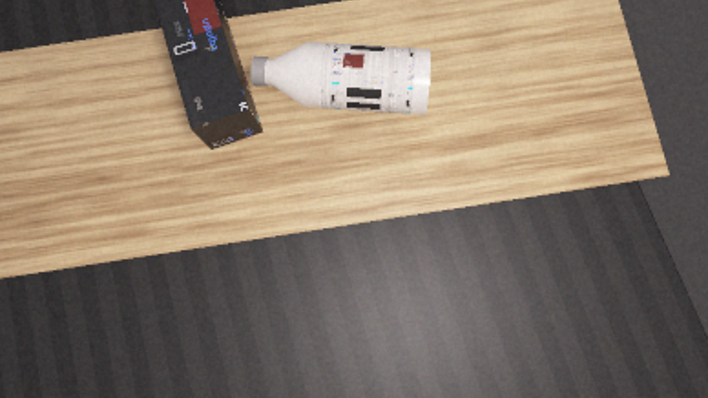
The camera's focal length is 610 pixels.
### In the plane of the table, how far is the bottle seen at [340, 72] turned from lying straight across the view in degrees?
5°

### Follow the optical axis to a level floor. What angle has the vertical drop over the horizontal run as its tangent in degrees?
78°

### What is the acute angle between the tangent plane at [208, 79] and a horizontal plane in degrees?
0°

